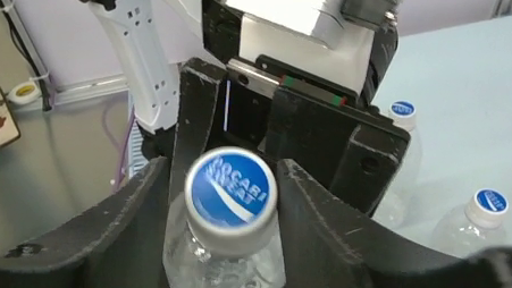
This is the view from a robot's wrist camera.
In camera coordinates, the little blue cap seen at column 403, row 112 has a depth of 494 mm.
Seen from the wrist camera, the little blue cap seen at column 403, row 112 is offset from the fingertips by 200 mm to the right.
